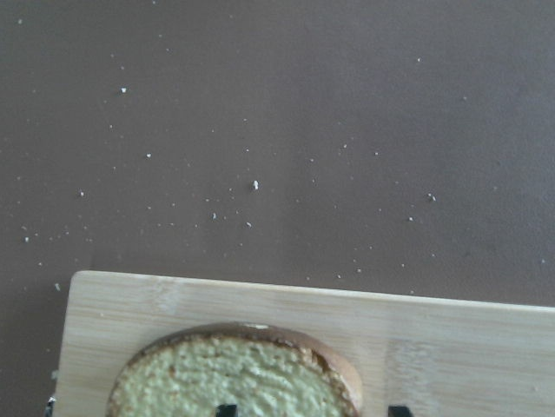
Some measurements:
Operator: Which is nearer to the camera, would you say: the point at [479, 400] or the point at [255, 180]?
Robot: The point at [479, 400] sits closer.
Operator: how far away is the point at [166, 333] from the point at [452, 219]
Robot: They're about 5.6 inches apart.
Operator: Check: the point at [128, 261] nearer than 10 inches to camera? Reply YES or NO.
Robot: YES
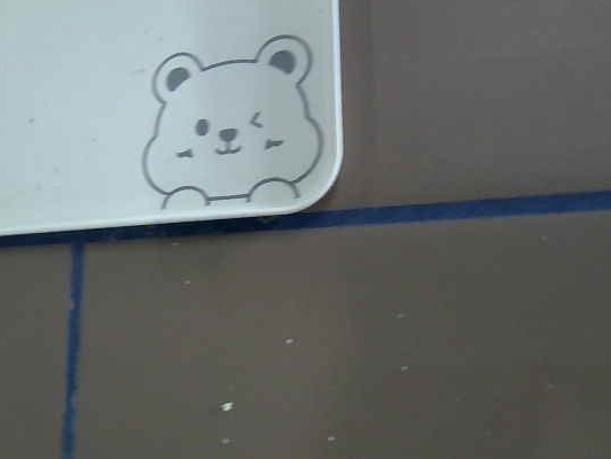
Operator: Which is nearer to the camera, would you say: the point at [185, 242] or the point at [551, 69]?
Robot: The point at [551, 69] sits closer.
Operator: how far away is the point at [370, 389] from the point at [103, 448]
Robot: They're about 7.0 inches apart.
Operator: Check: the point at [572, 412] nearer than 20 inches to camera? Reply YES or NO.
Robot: YES
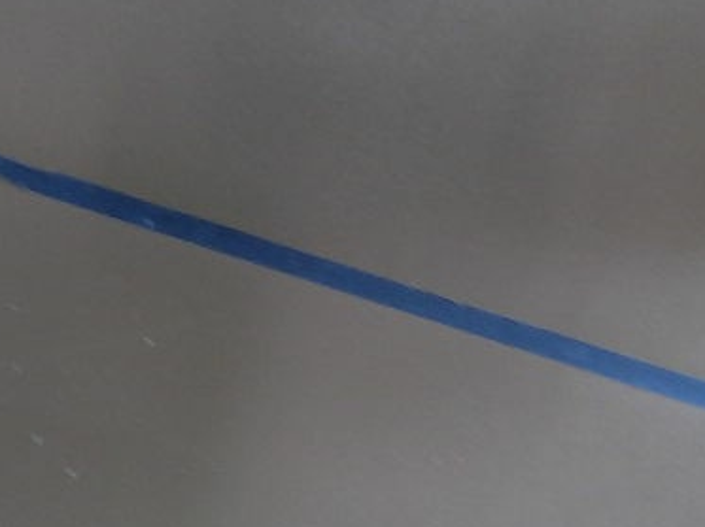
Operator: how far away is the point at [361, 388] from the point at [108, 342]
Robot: They're about 3.6 inches apart.
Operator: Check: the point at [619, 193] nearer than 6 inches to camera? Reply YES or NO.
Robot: NO
